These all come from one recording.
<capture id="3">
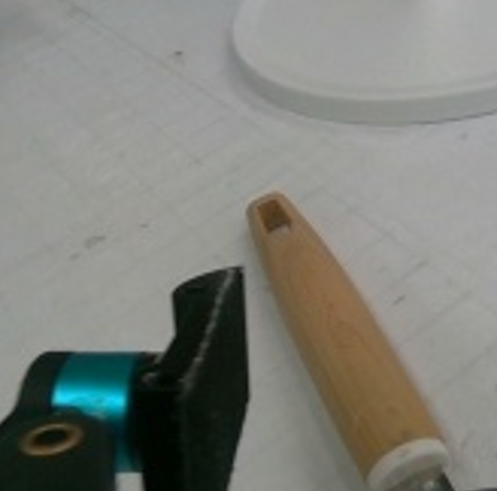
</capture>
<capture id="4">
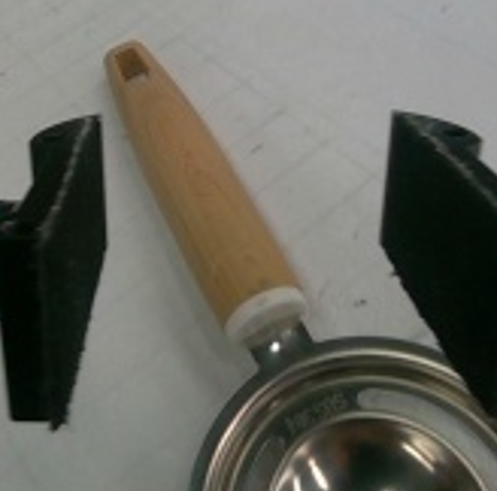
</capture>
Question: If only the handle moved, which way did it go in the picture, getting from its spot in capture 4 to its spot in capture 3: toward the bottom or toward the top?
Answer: toward the bottom

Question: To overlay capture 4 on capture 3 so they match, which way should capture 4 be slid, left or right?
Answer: right

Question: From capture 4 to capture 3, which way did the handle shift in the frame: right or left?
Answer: right

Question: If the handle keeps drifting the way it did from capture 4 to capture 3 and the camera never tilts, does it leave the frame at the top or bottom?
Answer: bottom

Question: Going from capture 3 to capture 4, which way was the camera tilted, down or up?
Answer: down

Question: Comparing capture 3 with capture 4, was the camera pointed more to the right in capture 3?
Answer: no

